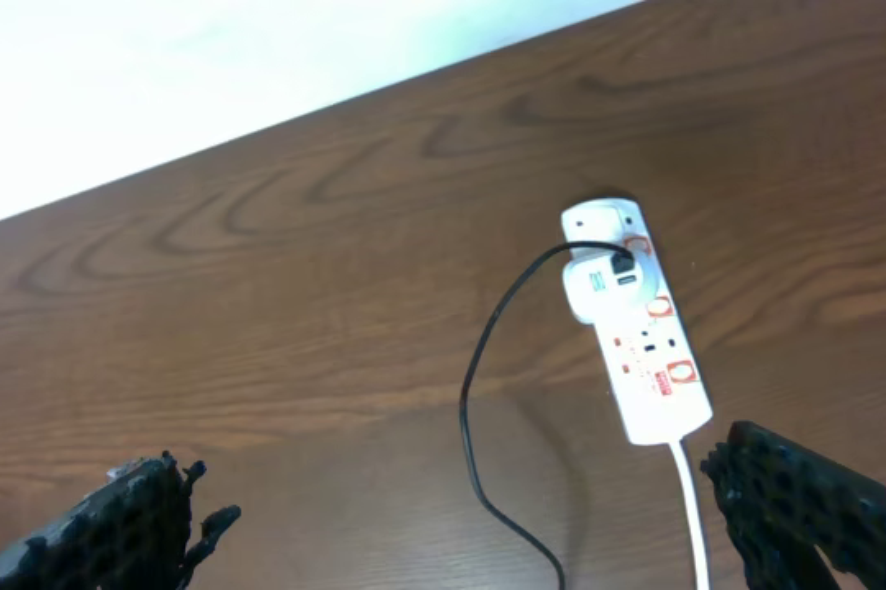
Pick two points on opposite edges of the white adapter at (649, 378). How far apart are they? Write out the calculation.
True span ~ 27.3 cm
Edges: (586, 202), (701, 524)
Span in the image = sqrt((701 - 586)**2 + (524 - 202)**2) = 342 px
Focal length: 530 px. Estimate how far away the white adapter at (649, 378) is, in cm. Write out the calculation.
Depth = focal length * true span / span in the image = 530 * 27.3 / 342 = 42.3 cm
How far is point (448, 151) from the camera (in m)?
0.547
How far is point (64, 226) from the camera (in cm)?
65.6
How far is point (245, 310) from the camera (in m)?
0.557
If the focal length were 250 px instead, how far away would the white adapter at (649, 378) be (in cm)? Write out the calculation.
Depth = focal length * true span / span in the image = 250 * 27.3 / 342 = 20.0 cm
